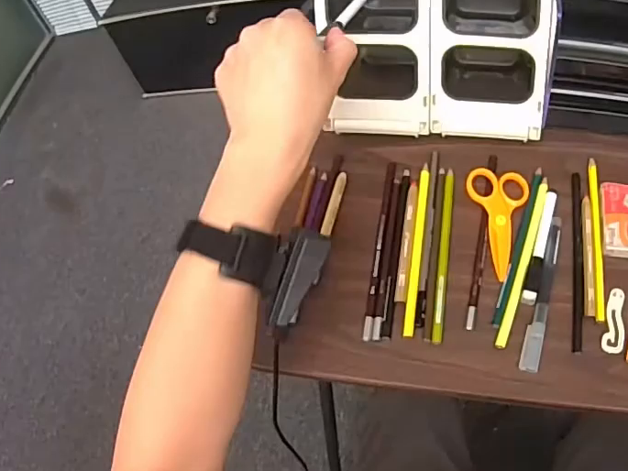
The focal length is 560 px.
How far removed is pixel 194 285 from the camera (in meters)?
0.343

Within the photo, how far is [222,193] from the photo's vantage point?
359mm

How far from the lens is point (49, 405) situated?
1.314 m

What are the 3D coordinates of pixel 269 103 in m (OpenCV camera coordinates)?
(-0.030, -0.085, 0.358)

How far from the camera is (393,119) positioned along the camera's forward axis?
529 millimetres

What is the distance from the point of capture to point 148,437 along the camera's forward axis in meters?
0.314

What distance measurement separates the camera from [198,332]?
0.333 metres

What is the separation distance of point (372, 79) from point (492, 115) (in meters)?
0.144

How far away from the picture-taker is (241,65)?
0.365 metres

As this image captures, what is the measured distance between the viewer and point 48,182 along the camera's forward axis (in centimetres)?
172.0

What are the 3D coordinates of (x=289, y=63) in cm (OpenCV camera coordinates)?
(-1.9, -11.3, 35.9)

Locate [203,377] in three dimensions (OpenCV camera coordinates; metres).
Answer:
(-0.068, 0.083, 0.329)

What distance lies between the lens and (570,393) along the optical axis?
392 millimetres
